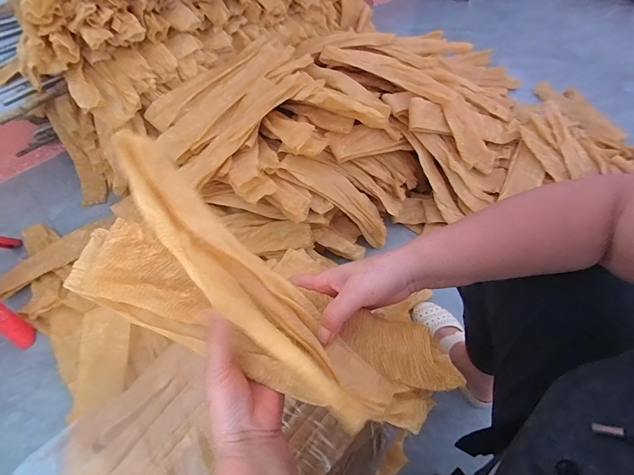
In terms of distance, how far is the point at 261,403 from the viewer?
11.64 inches

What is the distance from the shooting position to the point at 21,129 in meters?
1.151

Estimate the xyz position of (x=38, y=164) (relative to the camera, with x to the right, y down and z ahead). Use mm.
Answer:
(-1026, -269, 1213)

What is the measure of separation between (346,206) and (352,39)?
499mm

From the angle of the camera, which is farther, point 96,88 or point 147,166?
point 96,88

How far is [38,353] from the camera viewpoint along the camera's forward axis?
2.604ft

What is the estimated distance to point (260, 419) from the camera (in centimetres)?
28.6

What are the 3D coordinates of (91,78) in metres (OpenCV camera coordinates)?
(-0.566, -0.401, 0.828)

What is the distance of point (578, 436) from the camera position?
236mm

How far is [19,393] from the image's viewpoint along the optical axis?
2.458 feet

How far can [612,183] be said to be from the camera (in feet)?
0.993

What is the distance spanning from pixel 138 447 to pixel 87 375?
215mm

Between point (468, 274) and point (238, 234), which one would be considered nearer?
point (468, 274)

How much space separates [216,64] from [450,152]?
2.281ft

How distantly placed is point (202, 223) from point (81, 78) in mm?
777

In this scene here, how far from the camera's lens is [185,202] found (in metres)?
0.348

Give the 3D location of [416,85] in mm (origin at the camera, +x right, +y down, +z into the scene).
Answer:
(253, -387, 836)

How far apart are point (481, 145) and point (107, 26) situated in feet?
3.217

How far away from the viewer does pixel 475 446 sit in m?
0.471

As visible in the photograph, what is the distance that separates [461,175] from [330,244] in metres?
0.407

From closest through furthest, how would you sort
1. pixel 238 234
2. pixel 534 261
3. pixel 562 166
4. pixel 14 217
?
pixel 534 261 → pixel 238 234 → pixel 562 166 → pixel 14 217

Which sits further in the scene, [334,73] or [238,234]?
[334,73]

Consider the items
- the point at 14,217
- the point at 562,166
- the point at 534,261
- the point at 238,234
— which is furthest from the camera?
the point at 14,217
